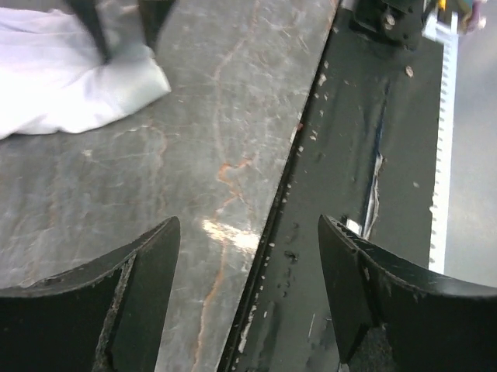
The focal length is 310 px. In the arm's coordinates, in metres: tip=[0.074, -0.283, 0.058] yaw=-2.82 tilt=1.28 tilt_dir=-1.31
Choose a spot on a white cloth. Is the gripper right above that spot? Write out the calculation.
White cloth: at (56, 85)
Spot straight below the gripper: (235, 245)
Offset right in the image ≈ -0.116 m
Offset up in the image ≈ 0.089 m
Image right, in the arm's axes = (cos(yaw), sin(yaw)) = (cos(-2.82), sin(-2.82)) = (-0.949, -0.316)
Image up, in the arm's axes = (-sin(yaw), cos(yaw)) = (0.316, -0.949)
Move = offset right × image right + offset up × image up = -0.116 × (-0.949, -0.316) + 0.089 × (0.316, -0.949) = (0.138, -0.048) m
New position = tip + move = (0.074, -0.283) + (0.138, -0.048) = (0.212, -0.331) m
Distance to move = √(0.138² + (-0.048)²) = 0.146 m
Lined up (within 0.02 m)? 0.146 ≥ 0.02, so no
